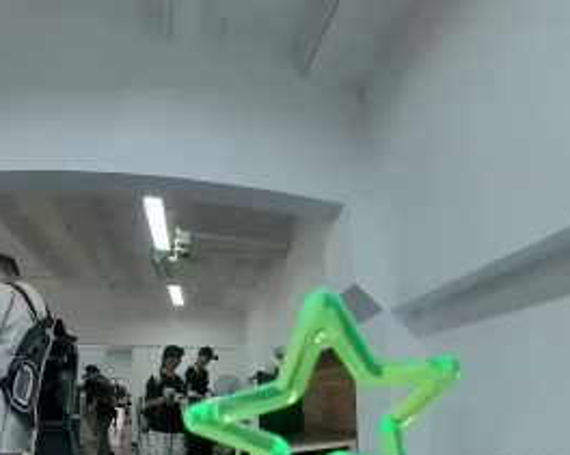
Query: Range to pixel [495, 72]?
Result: 44.4 in
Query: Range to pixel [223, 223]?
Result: 167.1 in
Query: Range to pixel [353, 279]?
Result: 65.0 in
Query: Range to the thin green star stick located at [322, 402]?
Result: 106.1 in
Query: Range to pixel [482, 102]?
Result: 46.3 in
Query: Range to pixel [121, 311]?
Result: 230.3 in
